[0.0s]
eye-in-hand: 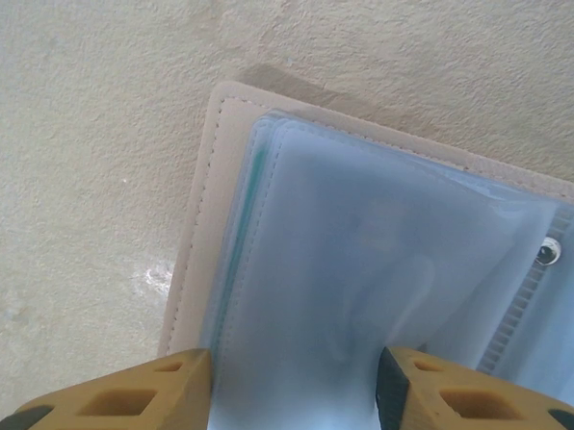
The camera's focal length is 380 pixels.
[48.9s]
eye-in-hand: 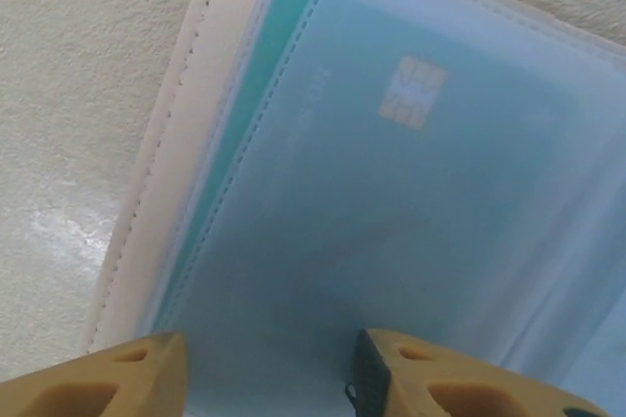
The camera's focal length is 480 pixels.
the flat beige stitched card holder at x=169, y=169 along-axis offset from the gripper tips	19 millimeters
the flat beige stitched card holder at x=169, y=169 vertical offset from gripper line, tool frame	30 millimeters up
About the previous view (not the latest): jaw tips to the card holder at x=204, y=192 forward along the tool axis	22 millimeters
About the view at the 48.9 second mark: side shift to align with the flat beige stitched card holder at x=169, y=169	21 millimeters left
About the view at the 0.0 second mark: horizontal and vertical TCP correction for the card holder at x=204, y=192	24 millimeters left, 37 millimeters up
